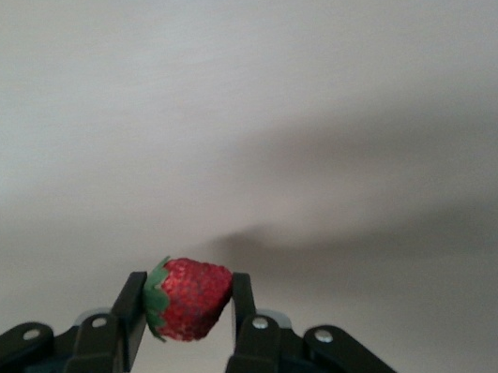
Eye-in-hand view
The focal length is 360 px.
The distance from the camera to the strawberry at (187,297) is 13.2 centimetres.
A grasp on the strawberry at (187,297) requires a jaw opening of about 3.2 centimetres.
